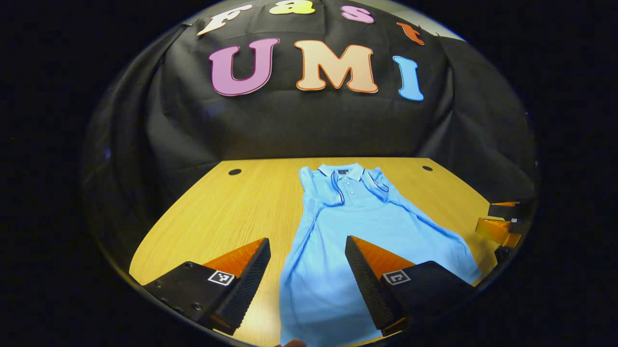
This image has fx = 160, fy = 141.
farther item, the spot at pixel (205, 149) vs the spot at pixel (291, 266):
the spot at pixel (205, 149)
farther item, the spot at pixel (345, 172) vs the spot at pixel (242, 213):
the spot at pixel (345, 172)
farther item, the spot at pixel (228, 279) vs the spot at pixel (329, 64):
the spot at pixel (329, 64)
real distance the spot at pixel (291, 266) to the spot at pixel (228, 279):
173 millimeters
distance from camera to the spot at pixel (404, 153):
651 millimeters
